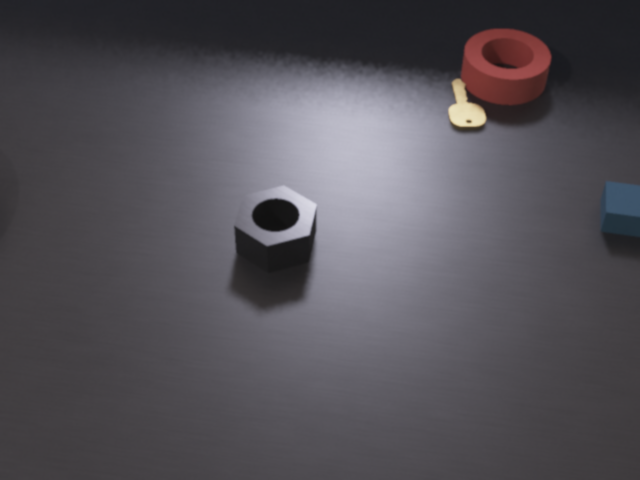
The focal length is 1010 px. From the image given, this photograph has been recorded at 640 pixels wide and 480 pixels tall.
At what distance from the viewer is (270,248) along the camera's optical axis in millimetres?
502

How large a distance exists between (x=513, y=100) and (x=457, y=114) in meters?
0.038

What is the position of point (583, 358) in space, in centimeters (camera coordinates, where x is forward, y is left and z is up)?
(47.9, -12.5, -5.6)

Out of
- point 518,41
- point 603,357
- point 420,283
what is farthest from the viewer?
point 518,41

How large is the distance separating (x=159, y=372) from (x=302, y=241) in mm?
97

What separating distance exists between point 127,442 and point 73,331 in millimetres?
71

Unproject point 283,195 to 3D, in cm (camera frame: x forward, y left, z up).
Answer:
(52.5, 1.9, 2.3)

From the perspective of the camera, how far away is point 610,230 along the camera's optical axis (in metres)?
0.536

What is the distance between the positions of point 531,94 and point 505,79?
2.3cm

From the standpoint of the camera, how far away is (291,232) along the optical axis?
50.6 centimetres

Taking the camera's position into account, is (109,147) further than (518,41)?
No

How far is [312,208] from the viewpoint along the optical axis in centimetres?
51.8

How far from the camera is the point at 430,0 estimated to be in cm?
69.0

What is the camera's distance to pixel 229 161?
0.573 meters

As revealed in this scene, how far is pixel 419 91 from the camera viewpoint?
62.0cm

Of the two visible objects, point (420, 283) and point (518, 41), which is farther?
point (518, 41)

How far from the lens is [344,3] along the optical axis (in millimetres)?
686

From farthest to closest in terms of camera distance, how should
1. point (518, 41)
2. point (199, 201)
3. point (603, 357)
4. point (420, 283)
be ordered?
point (518, 41)
point (199, 201)
point (420, 283)
point (603, 357)

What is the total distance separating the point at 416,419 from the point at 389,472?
30 millimetres

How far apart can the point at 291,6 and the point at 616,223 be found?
275 mm

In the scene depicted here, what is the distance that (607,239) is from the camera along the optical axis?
53.4cm

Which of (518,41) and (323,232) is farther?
(518,41)

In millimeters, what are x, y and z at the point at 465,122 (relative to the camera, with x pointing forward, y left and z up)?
(595, -86, 69)
